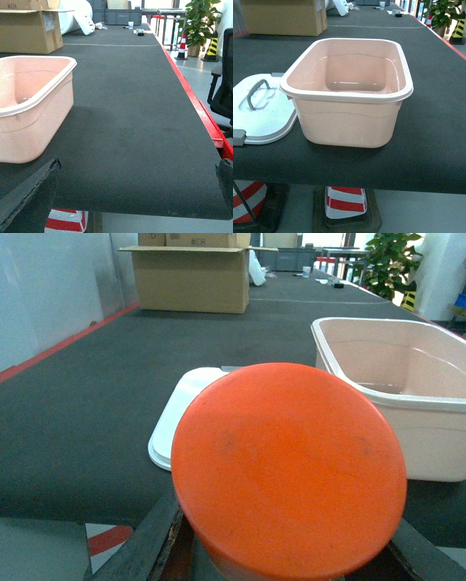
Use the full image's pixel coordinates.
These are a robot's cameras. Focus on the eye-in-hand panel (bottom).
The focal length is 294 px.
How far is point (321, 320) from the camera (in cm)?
55.1
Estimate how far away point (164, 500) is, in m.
0.077
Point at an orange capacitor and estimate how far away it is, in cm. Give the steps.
Location: (290, 476)
Opposite edges: (172, 471), (405, 471)
Span in pixels = 405 - 172 = 233 px
True span ≈ 5.2 cm
Distance = focal length · true span / span in pixels = 294 · 5.2 / 233 = 6.6 cm
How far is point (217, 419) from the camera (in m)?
0.064
